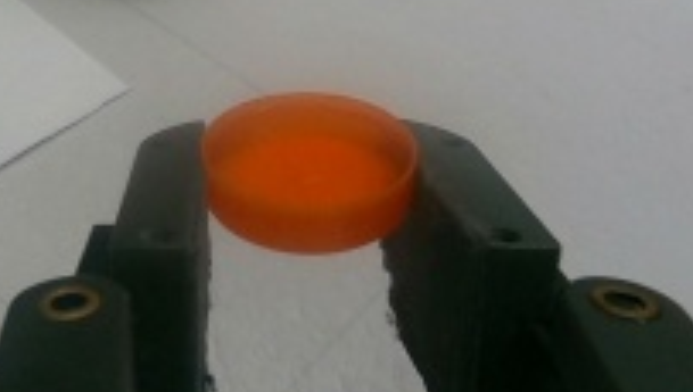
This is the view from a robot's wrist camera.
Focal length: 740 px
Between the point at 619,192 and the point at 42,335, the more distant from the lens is the point at 619,192.
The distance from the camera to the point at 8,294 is 0.155 meters.
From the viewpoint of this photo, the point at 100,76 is 0.203 meters away.
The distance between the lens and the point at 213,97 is 0.205 meters.
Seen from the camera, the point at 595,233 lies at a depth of 0.195 meters.
